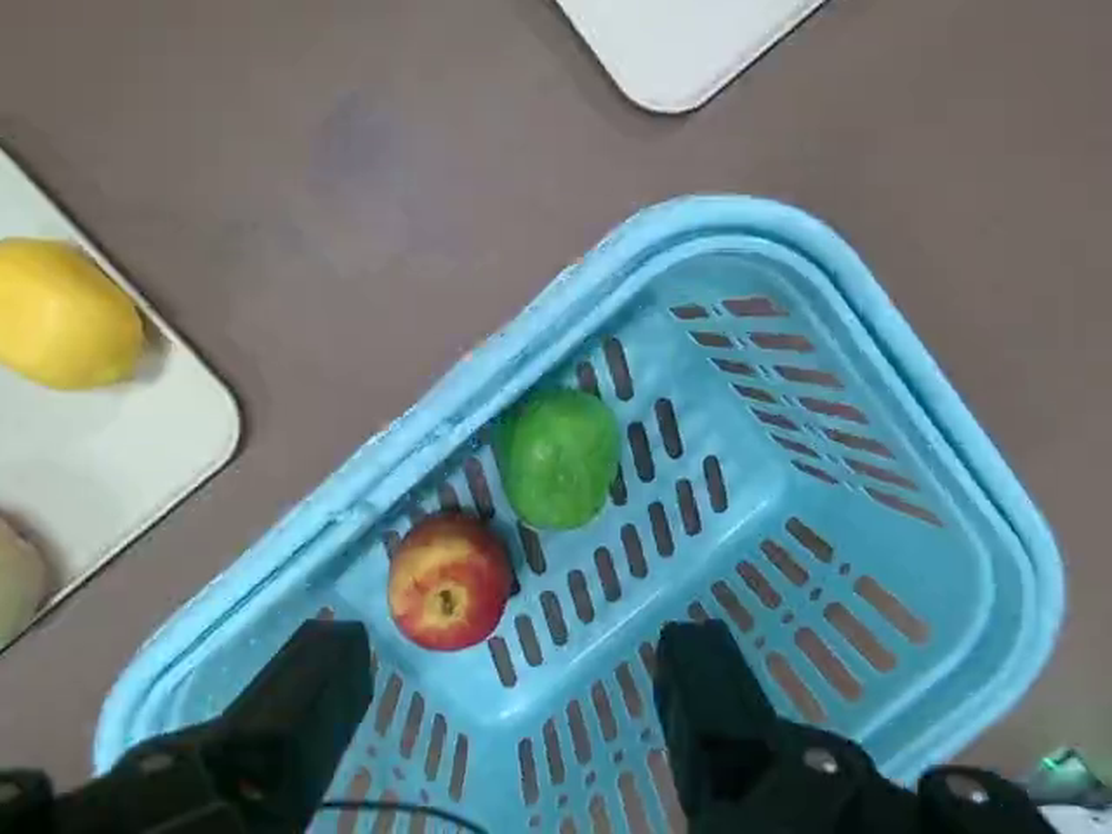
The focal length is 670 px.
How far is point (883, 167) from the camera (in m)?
0.386
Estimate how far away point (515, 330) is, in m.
0.211
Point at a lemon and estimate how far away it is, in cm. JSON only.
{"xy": [61, 311], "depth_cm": 31.1}
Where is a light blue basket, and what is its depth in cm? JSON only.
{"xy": [876, 339], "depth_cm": 22.6}
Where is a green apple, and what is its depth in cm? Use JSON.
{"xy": [560, 456], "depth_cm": 33.2}
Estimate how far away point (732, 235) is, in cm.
21.3
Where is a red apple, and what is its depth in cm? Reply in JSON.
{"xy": [450, 581], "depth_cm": 35.0}
